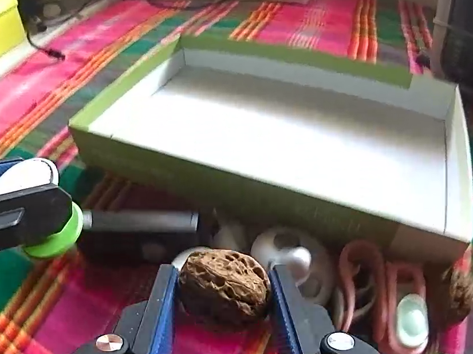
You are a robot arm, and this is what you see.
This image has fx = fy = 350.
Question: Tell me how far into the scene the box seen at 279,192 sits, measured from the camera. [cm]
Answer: Close to 16.6 cm.

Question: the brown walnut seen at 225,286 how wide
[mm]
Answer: My estimate is 28 mm.

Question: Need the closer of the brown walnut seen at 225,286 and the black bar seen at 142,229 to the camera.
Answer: Pretty sure it's the brown walnut.

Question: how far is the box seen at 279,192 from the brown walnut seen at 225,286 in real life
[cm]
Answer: approx 7.6 cm

